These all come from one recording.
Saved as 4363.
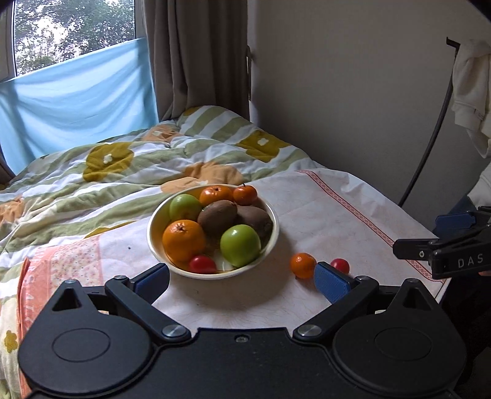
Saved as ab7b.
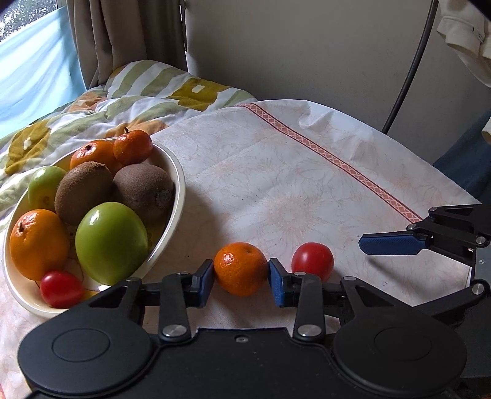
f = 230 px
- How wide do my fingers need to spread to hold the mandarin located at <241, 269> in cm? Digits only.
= 3.5
